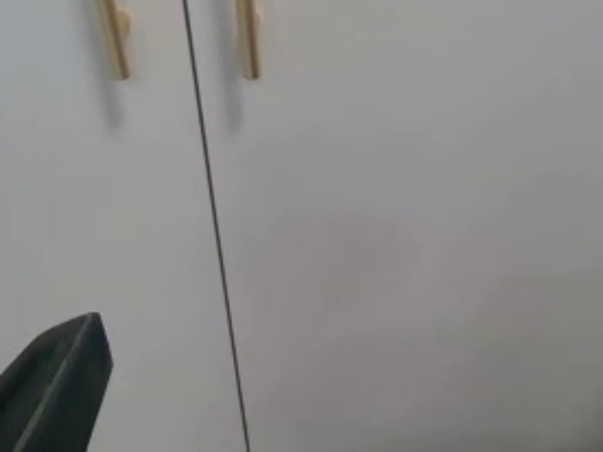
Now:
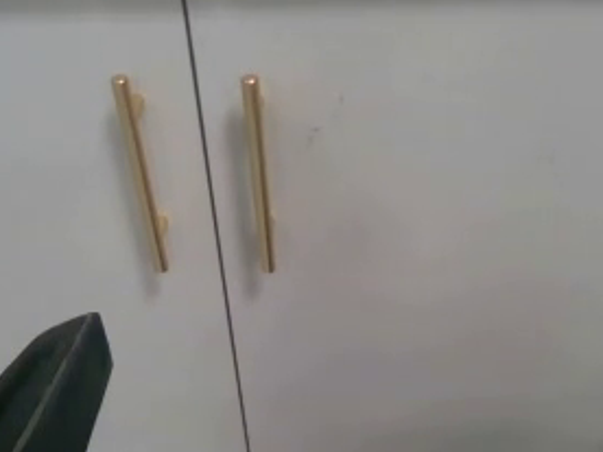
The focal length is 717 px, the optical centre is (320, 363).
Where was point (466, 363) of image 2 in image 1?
[483, 222]
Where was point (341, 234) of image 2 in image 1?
[336, 37]
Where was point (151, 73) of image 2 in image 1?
out of view
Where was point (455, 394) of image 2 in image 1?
[470, 264]
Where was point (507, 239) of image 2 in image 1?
[535, 44]
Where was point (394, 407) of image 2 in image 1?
[399, 282]
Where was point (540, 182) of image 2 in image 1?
out of view
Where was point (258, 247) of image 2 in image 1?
[236, 53]
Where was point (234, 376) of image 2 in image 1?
[212, 240]
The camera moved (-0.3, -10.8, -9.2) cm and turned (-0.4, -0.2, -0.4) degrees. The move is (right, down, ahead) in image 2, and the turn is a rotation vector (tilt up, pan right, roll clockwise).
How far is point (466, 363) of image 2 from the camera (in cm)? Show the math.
Match in image 1: (483, 222)
Lens distortion: small
With the camera's turn undone = (483, 222) rotated by (0.4, 0.2, 0.4) degrees = (487, 218)
Shift in y = 218 - 363 = -145 px
Pixels from centre = 218 - 363 = -145 px
Depth = (focal length * move down - pixels from centre * move ahead) / shift = (717 * (-10.8) - (-145) * (-9.2)) / (-145) = (-7743.6 - 1334) / (-145) = -9077.6 / (-145) = 62.6 cm
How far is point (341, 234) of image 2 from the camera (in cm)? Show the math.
Match in image 1: (336, 37)
Lens distortion: small
With the camera's turn undone = (336, 37) rotated by (0.4, 0.2, 0.4) degrees = (341, 31)
Shift in y = 31 - 234 = -203 px
Pixels from centre = 31 - 363 = -332 px
Depth = (focal length * move down - pixels from centre * move ahead) / shift = (717 * (-10.8) - (-332) * (-9.2)) / (-203) = (-7743.6 - 3054.4) / (-203) = -10798 / (-203) = 53.2 cm
